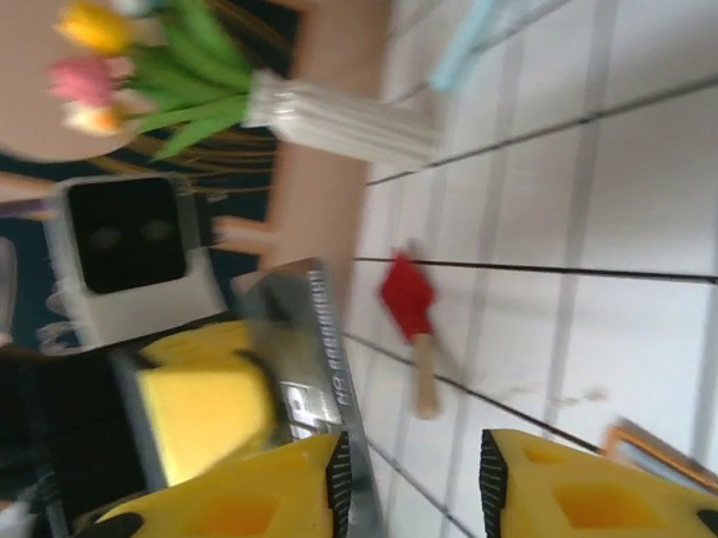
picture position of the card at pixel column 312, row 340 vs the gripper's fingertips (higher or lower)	Higher.
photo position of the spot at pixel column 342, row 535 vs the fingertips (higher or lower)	Lower.
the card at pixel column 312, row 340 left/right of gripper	Left.
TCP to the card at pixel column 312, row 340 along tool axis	20 mm.
